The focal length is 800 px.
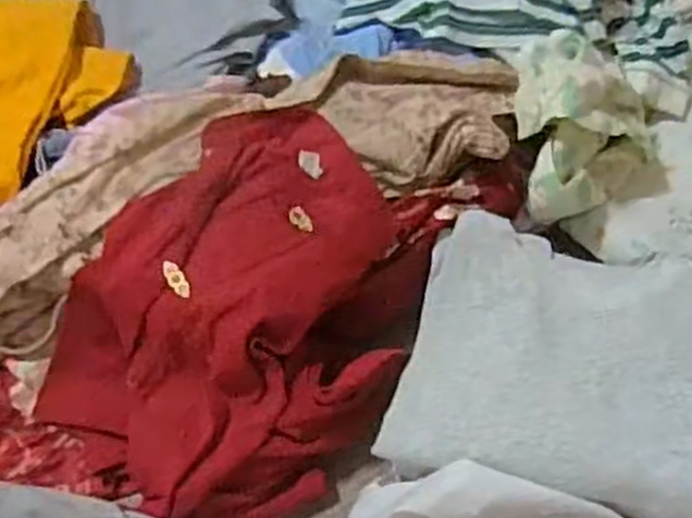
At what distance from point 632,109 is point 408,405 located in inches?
14.26

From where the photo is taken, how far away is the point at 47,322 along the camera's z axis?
75.3 centimetres

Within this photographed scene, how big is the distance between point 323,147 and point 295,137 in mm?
29

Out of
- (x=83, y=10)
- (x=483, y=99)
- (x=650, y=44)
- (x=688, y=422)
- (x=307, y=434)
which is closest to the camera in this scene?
(x=688, y=422)

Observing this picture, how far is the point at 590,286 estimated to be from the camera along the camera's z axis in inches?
26.35

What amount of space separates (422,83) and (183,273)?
0.963 feet

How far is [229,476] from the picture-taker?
0.65 m

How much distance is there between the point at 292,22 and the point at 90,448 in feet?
1.79

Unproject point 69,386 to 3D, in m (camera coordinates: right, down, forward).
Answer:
(-0.241, 0.115, 0.741)

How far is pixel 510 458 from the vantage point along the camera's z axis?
0.56 metres

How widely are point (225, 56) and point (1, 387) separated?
405 millimetres

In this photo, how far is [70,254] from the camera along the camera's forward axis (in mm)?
724

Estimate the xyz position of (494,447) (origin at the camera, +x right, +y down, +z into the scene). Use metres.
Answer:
(0.109, 0.138, 0.569)

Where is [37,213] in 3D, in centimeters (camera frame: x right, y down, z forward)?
(-26.1, -3.6, 73.5)

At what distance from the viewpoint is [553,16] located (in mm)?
845

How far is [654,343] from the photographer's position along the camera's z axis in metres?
0.62

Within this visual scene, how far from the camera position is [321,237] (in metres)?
0.67

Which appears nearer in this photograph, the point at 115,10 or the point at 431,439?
the point at 431,439

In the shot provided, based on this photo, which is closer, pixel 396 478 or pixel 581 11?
pixel 396 478

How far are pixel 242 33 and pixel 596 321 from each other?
51.8 cm

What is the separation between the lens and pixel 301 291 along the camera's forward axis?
65.0 centimetres

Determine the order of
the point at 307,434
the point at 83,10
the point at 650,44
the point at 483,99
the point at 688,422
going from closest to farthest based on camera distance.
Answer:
the point at 688,422 → the point at 307,434 → the point at 483,99 → the point at 650,44 → the point at 83,10

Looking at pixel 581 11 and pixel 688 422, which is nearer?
pixel 688 422
